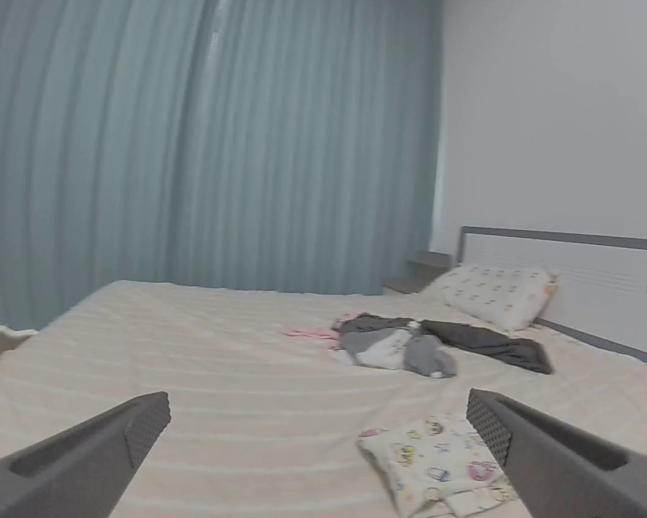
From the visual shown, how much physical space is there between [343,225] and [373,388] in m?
1.392

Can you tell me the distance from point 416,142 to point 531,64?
92.6 centimetres

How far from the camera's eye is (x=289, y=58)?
67.89 inches

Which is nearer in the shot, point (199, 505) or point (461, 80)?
point (199, 505)

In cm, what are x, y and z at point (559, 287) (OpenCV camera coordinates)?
(111.0, 14.8, 129.8)

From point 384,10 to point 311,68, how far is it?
82.7 cm

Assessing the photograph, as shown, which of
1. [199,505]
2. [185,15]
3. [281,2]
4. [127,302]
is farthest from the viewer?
[281,2]

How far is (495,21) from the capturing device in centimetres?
161.7

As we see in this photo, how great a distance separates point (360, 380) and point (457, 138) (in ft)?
6.322

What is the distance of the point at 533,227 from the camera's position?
148.1cm

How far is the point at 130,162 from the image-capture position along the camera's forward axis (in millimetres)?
1495

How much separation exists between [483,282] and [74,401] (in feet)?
5.633

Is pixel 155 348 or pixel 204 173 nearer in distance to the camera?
pixel 155 348

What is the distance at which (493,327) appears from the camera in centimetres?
127.7

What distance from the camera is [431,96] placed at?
2.144m

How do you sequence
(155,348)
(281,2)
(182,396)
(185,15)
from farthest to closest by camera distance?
1. (281,2)
2. (185,15)
3. (155,348)
4. (182,396)

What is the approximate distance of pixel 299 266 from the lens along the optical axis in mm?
1941

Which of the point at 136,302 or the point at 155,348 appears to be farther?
the point at 136,302

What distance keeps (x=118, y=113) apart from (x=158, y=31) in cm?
53.6

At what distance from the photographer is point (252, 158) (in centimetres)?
174.4

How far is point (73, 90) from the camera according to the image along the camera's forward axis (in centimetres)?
129.8

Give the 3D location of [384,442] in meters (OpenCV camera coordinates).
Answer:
(0.095, 0.284, 0.451)

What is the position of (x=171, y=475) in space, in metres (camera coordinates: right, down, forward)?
(-0.212, 0.309, 0.375)
